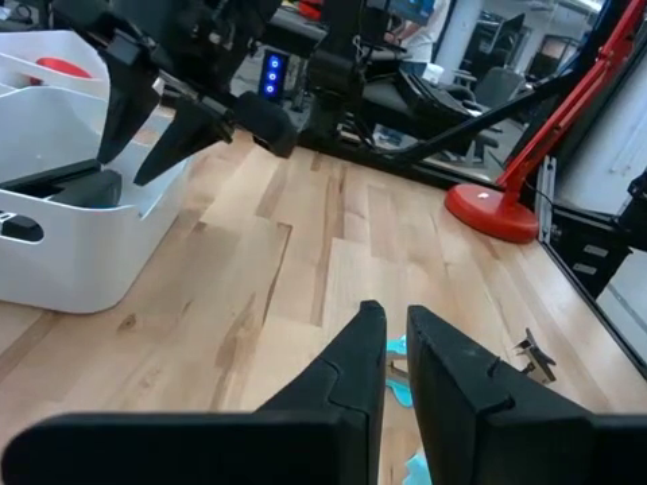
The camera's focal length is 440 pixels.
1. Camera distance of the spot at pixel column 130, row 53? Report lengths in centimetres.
31.7
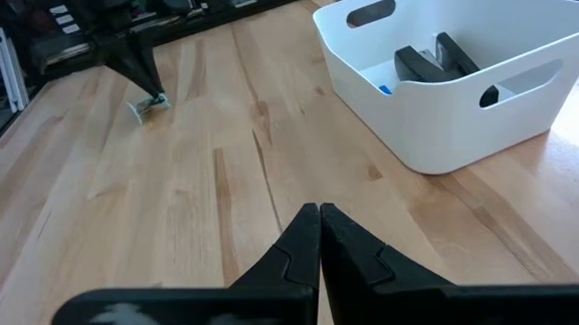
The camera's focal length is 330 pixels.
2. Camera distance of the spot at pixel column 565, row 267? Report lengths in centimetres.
17.2
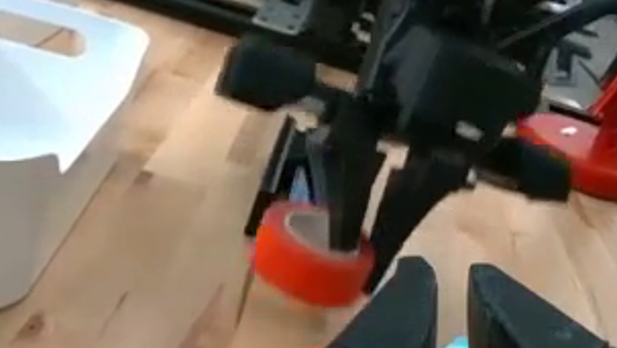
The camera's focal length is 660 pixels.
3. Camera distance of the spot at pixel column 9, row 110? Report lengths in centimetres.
43.7
